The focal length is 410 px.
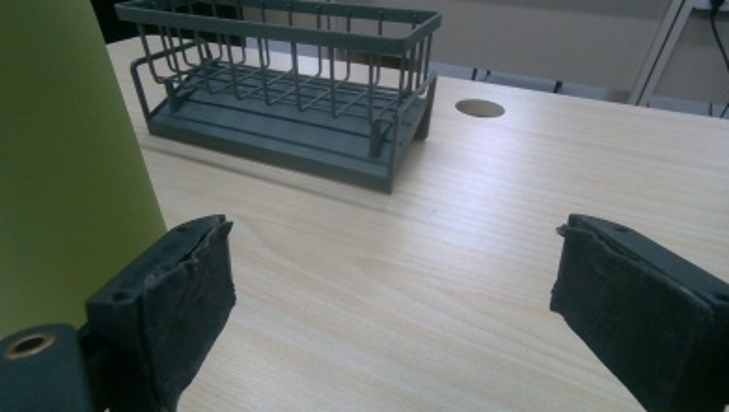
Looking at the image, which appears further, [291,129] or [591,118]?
[591,118]

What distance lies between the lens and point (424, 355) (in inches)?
7.28

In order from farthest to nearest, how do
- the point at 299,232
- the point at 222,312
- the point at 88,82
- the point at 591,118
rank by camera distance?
the point at 591,118
the point at 299,232
the point at 88,82
the point at 222,312

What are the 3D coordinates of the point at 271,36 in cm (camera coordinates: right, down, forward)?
(-6.2, -11.2, 26.6)

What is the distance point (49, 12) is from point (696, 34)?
5.379 ft

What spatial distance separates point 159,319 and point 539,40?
1.61 metres

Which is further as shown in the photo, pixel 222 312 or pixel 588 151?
pixel 588 151

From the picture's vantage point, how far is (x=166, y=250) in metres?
0.07

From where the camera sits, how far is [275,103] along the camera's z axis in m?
0.35

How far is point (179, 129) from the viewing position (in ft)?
1.10

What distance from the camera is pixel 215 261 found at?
84 millimetres

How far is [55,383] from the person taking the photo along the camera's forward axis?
0.05 m

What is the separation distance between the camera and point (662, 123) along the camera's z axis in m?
0.41

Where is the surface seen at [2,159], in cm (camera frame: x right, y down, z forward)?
(-10.1, -1.3, 10.9)

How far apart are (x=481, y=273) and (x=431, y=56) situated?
4.989 feet

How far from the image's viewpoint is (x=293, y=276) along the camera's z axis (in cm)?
22.2

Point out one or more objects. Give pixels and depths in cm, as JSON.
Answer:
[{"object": "bottle", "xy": [45, 159], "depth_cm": 11.6}]

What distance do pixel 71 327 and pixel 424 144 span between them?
31.8cm
